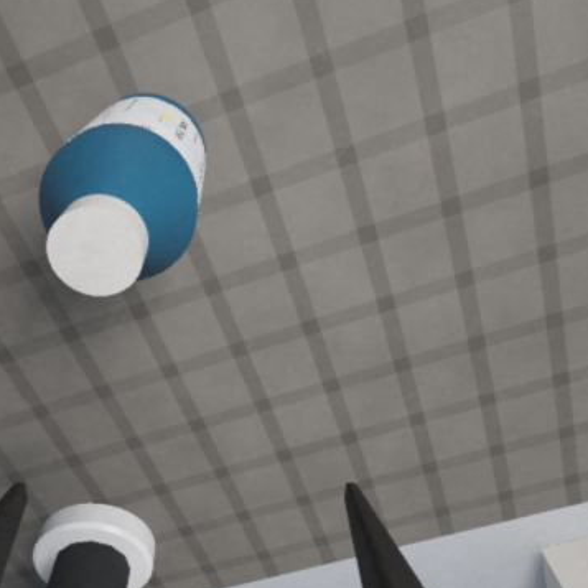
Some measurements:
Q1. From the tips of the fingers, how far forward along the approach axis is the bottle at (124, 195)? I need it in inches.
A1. 2.6 inches

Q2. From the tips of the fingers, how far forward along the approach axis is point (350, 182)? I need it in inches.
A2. 7.3 inches

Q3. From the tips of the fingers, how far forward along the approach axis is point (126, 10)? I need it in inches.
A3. 7.3 inches

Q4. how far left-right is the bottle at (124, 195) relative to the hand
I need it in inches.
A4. 0.9 inches left

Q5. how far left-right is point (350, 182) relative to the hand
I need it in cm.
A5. 7.9 centimeters right

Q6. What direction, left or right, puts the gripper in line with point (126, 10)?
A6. left

